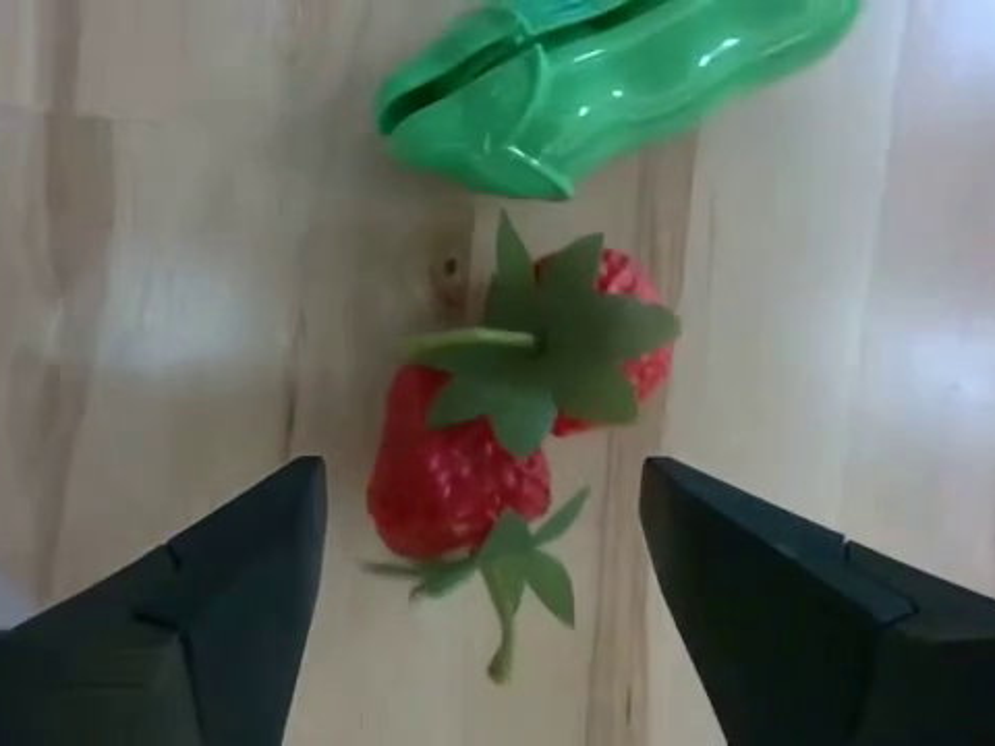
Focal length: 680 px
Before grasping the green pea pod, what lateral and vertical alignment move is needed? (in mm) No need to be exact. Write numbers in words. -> seven millimetres right; sixty millimetres up
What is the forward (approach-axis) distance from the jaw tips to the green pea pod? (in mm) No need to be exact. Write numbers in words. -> eighteen millimetres
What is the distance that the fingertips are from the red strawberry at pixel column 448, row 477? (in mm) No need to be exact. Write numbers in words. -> ten millimetres
